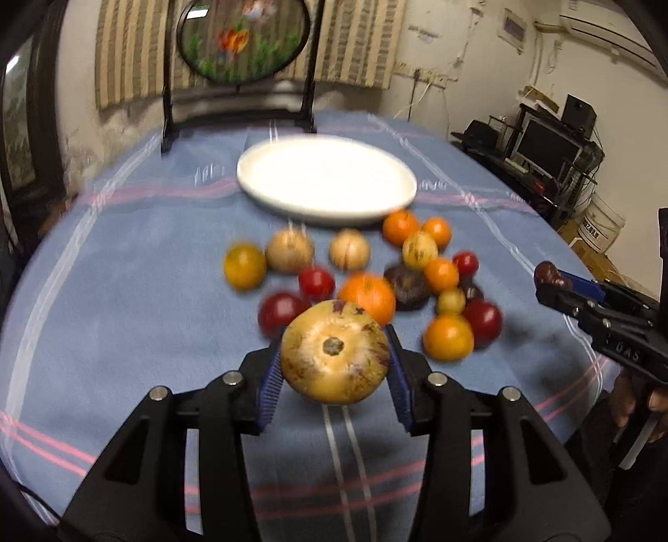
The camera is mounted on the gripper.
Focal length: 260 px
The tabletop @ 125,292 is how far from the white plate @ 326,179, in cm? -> 30.0
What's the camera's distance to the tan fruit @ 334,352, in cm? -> 9.1
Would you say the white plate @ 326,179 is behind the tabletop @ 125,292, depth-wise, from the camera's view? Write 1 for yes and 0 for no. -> 1
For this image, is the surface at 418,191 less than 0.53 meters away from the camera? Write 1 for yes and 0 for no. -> 1
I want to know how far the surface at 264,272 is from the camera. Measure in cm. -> 20.9
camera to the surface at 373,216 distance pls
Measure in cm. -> 27.6
